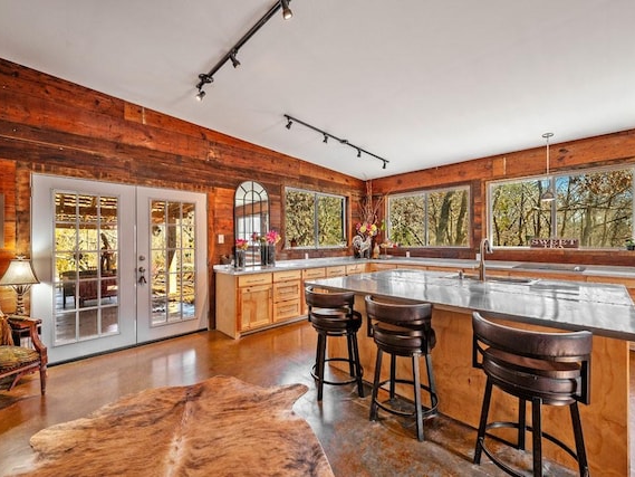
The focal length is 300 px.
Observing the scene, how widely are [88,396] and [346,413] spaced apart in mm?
2194

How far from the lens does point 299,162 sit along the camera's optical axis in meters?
5.62

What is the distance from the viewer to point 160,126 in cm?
411

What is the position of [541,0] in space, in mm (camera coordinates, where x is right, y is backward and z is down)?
(1486, -1981, -1573)

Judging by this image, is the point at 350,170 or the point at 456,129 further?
the point at 350,170

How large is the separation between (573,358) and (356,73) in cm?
277

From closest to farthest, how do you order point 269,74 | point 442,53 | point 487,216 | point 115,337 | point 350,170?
point 442,53, point 269,74, point 115,337, point 487,216, point 350,170

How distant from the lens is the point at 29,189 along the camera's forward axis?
323 cm

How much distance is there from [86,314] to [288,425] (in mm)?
2852

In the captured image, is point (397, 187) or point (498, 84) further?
point (397, 187)

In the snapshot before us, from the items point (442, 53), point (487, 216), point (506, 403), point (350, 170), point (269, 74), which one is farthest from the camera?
point (350, 170)

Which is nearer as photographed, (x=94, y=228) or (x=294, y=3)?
(x=294, y=3)

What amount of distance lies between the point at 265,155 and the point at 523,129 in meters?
3.78

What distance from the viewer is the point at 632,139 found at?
379 cm

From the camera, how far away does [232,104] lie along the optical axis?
3.78m

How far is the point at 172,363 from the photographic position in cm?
330

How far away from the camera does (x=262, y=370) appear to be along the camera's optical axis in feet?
10.2

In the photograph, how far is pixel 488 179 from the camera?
16.5 ft

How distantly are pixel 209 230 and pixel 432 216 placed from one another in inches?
160

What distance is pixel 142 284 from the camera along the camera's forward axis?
393 cm

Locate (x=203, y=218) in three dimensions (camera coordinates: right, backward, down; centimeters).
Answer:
(-165, -448, -29)

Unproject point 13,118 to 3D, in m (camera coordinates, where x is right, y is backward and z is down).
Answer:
(-3.08, -3.17, -1.21)

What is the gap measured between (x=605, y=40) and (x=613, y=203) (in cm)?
272
